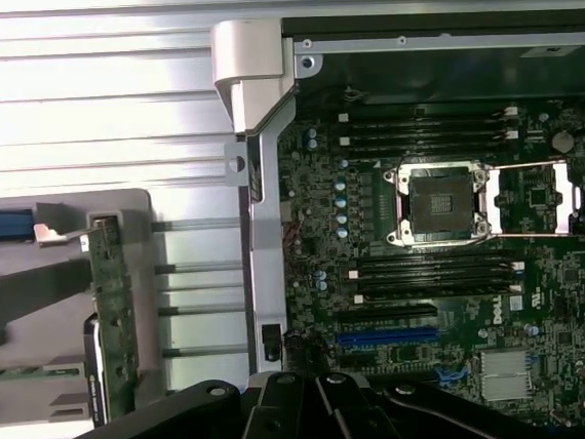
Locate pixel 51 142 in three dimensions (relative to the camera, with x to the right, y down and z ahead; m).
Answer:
(-0.223, -0.072, 0.369)

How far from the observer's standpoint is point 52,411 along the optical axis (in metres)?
0.346

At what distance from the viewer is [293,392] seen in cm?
9.9

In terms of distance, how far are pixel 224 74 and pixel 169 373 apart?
28.5cm

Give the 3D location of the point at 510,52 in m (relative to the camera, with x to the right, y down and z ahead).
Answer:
(0.124, -0.095, 0.231)

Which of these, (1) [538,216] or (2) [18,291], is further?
(1) [538,216]

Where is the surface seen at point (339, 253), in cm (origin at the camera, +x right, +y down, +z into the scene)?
(4.2, 3.1, 36.2)

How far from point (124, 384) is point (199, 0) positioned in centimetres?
34.1

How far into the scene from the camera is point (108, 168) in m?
0.370

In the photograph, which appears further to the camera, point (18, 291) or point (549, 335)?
point (549, 335)

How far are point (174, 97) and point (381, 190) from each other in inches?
8.11

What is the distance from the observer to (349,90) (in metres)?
0.309

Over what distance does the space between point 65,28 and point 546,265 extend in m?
0.493

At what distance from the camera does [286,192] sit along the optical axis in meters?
0.358

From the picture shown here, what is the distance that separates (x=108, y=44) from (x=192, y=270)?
222mm

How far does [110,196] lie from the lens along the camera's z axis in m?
0.366

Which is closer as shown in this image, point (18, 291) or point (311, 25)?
point (311, 25)

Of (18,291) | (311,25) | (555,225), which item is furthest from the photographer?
(555,225)

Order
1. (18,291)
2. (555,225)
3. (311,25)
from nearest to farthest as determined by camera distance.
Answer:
(311,25) < (18,291) < (555,225)

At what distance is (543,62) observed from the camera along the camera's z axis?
26.0 cm

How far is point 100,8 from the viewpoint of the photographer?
368mm

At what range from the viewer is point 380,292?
0.359 meters

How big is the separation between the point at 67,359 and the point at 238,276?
16.9cm
